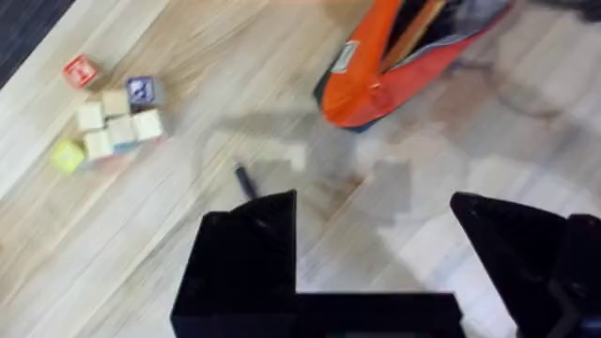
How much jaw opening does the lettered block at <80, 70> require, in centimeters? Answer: Looks like 3.3 centimeters.
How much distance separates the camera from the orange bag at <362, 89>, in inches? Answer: Its depth is about 13.1 inches.
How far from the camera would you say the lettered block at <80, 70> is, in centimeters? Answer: Somewhere near 38.7 centimeters.
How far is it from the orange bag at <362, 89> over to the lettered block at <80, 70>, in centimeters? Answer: It comes to 31.5 centimeters.
